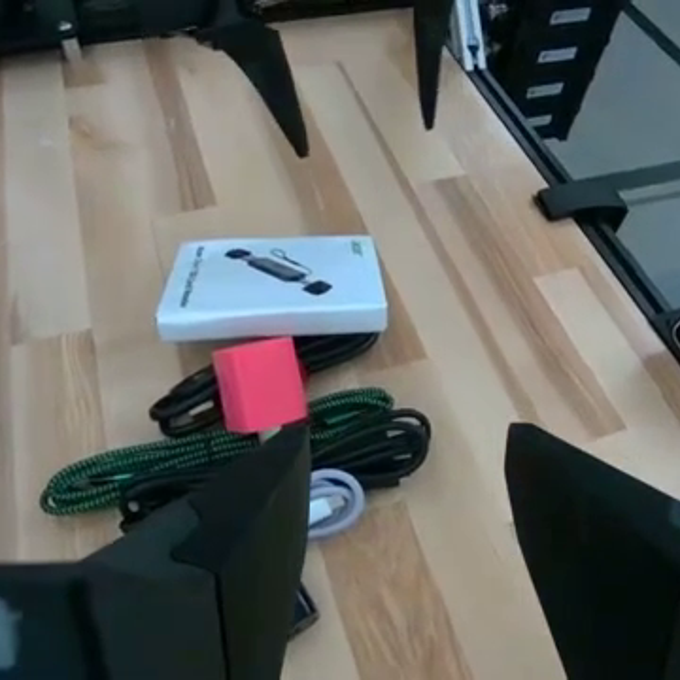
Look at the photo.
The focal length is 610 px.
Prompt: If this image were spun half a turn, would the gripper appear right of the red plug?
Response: No.

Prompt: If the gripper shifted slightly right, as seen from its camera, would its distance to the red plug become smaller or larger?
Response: Larger.

